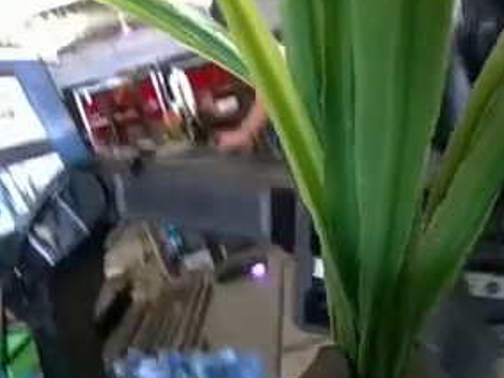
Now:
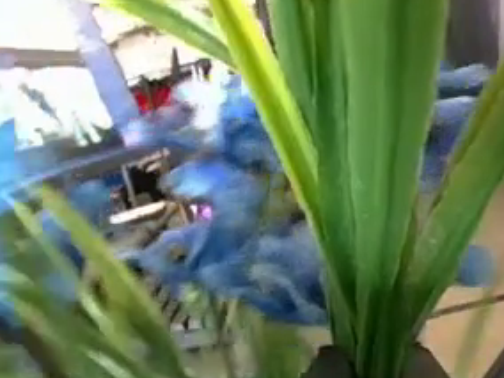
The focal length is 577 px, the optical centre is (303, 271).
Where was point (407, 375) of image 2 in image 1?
on the gripper
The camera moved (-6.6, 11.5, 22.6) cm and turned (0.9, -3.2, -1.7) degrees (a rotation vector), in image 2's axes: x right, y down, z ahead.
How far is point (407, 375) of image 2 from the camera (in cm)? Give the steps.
Same point in image 1: it moves with the camera, so can't triangulate
Depth ≈ 8.9 cm
